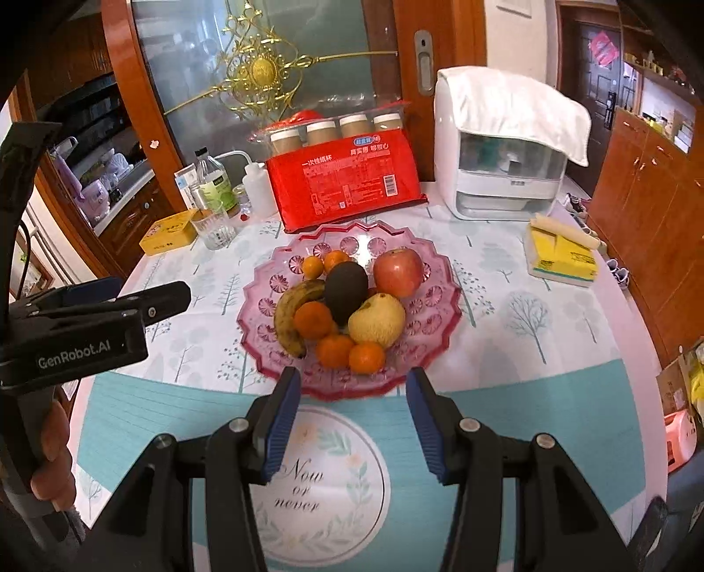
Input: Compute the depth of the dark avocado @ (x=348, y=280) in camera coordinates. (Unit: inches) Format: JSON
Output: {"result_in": 13}
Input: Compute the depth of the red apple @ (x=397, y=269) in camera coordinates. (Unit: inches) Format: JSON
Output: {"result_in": 13}
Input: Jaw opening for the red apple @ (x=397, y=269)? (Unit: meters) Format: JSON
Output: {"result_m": 0.06}
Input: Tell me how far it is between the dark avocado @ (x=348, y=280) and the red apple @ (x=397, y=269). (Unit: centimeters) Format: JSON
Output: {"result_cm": 6}
